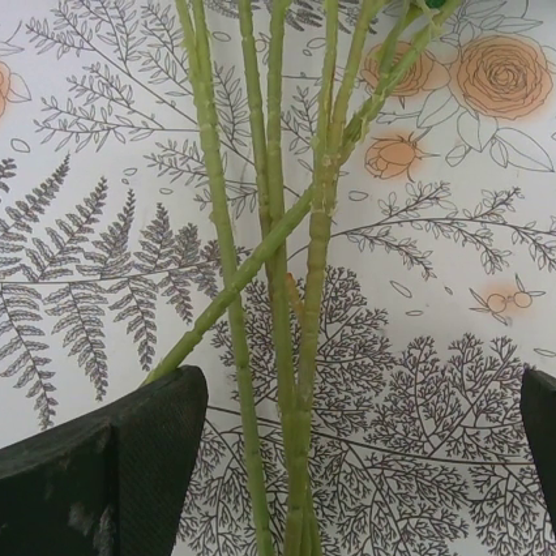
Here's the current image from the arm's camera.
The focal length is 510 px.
How far into the scene is the stem at (200, 64), counting from the camera, in meters?

0.203

gripper to the stem at (200, 64): go left or go right?

left

